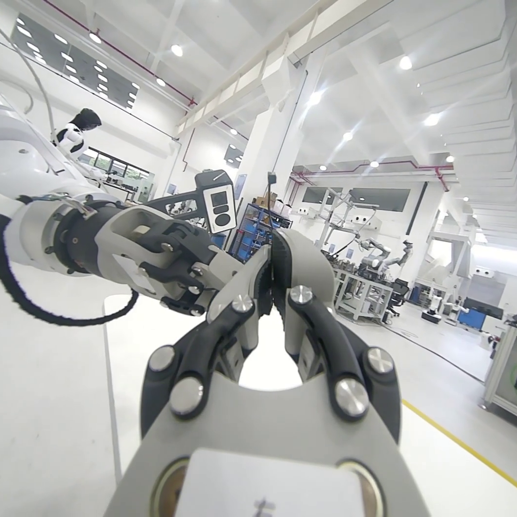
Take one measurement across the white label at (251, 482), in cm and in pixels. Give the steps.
Real span ≈ 3.5 cm
Edges: (184, 482), (359, 482)
Span in the image = 359 - 184 = 175 px
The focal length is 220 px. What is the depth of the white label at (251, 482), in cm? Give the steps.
Distance from the camera = focal length · real span / span in the image = 220 · 3.5 / 175 = 4.4 cm
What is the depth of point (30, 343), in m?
0.340
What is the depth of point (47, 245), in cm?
16.4
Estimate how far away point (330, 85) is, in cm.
481.9
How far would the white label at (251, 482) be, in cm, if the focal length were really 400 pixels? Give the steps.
Distance from the camera = focal length · real span / span in the image = 400 · 3.5 / 175 = 8.0 cm
